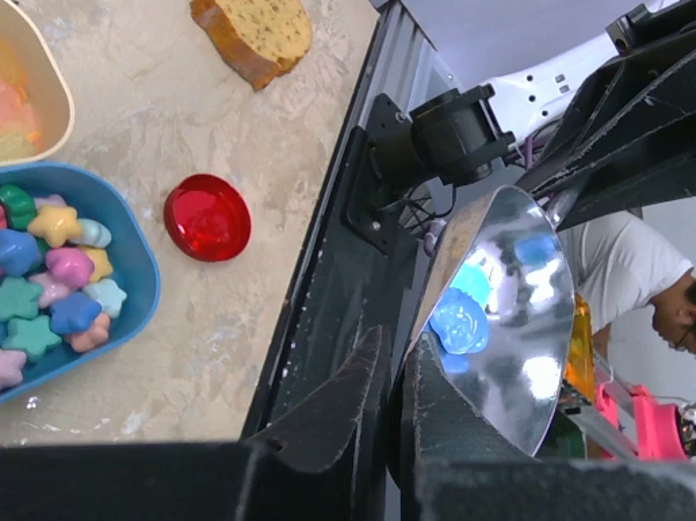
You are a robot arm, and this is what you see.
(1) which object is closer to the fingertips, the red lid located at (x=207, y=218) or the shiny metal scoop located at (x=503, y=237)? just the name please.
Solution: shiny metal scoop
(2) For the blue oblong plastic tray located at (x=99, y=203), the stationary target, which direction must the red lid located at (x=207, y=218) be moved horizontally in the image?
Solution: left
(3) Along the camera's depth axis, is the blue oblong plastic tray located at (x=99, y=203) farther or closer than the shiny metal scoop located at (x=503, y=237)?
Solution: farther
